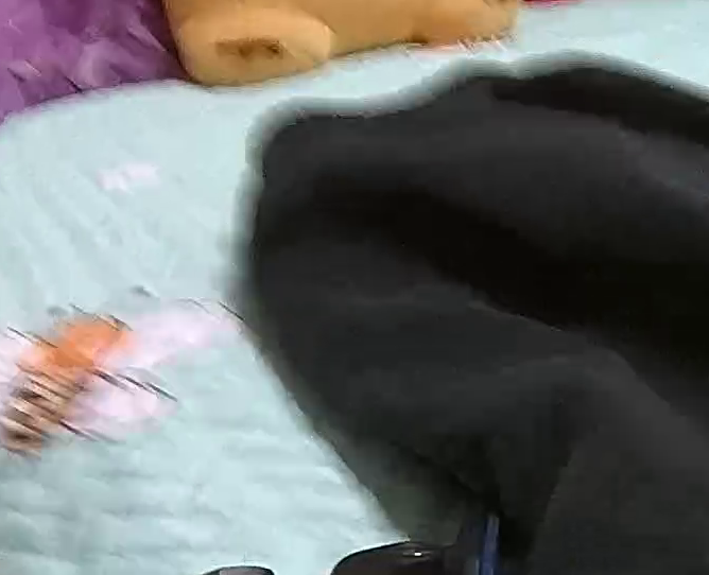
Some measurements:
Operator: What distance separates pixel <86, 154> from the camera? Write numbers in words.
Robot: Sixty-one centimetres.
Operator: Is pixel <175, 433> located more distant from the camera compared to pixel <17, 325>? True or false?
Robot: False.
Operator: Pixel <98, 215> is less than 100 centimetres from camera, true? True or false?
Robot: True.
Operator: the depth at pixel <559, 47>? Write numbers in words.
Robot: Seventy-four centimetres.
